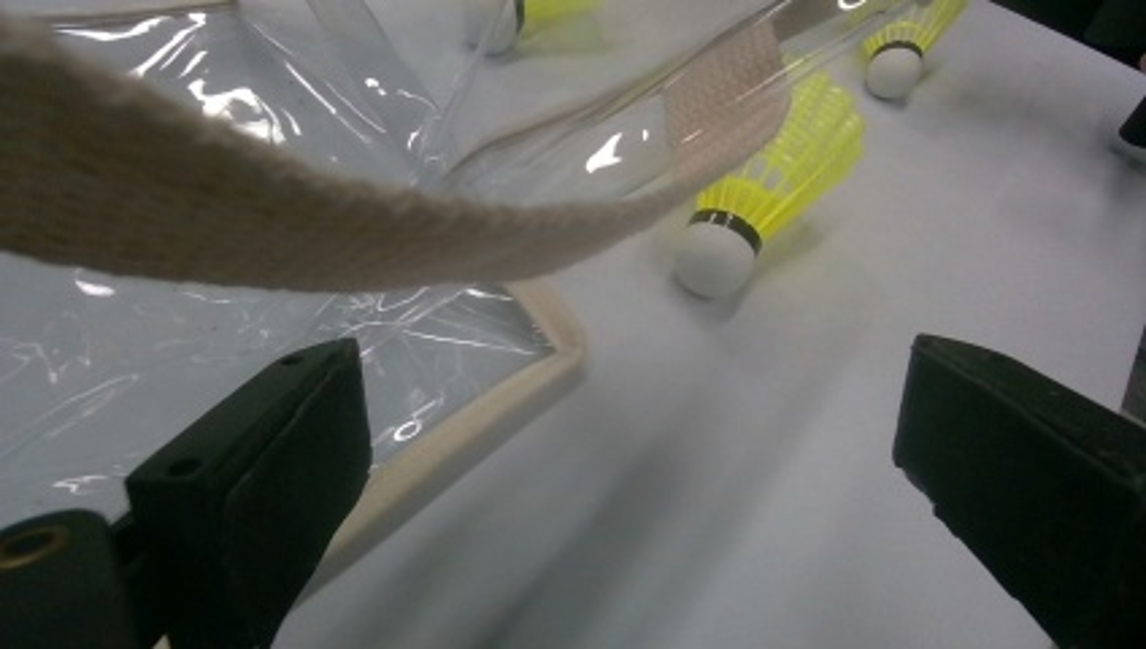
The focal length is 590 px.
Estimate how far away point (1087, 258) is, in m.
0.274
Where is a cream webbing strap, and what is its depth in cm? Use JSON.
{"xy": [150, 196], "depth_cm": 3.7}
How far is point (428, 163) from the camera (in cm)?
22.6
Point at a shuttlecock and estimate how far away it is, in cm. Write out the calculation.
Position in the image: (752, 201)
Edges: (684, 283), (850, 97)
Size in the image = √((850 - 684)² + (283 - 97)²) = 249 px
Real size ≈ 8.5 cm
Distance = focal length · real size / size in the image = 590 · 8.5 / 249 = 20.1 cm
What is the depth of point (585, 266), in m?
0.207
